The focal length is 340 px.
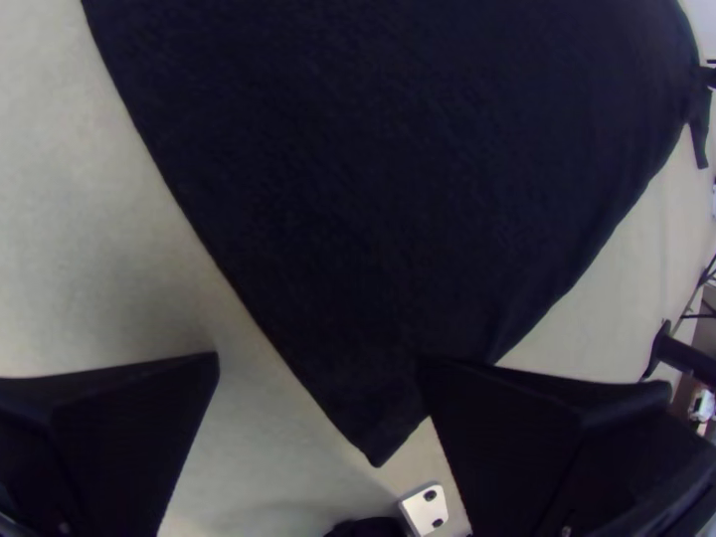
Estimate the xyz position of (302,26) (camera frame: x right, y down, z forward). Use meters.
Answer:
(-0.016, -0.081, 0.092)

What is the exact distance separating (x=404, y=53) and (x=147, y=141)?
3.66 inches

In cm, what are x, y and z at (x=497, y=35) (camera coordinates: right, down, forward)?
(6.6, -10.3, 11.8)

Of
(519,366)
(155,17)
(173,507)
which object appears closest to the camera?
(155,17)

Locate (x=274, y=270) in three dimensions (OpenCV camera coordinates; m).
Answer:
(-0.027, 0.001, 0.109)

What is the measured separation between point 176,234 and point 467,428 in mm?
102

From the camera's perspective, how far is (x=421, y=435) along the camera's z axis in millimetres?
150

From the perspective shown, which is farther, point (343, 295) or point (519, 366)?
point (519, 366)

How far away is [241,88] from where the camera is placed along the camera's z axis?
0.300ft

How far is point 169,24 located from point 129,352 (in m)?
0.113

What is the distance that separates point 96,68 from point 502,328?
19.1 cm

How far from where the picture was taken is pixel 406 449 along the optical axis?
0.149 m

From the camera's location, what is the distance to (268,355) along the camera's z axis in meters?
0.115

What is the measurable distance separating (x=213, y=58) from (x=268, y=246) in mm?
65

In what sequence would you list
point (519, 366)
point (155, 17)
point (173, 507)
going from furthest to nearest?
point (519, 366) → point (173, 507) → point (155, 17)

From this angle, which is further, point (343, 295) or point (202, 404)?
point (343, 295)

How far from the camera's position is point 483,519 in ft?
0.213

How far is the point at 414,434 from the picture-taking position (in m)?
0.148

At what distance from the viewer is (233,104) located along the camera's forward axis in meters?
0.092

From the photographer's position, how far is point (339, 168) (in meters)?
0.109

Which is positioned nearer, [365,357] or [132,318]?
[132,318]

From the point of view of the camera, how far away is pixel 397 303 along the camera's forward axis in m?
0.126

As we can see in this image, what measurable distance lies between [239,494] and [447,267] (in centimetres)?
13.5
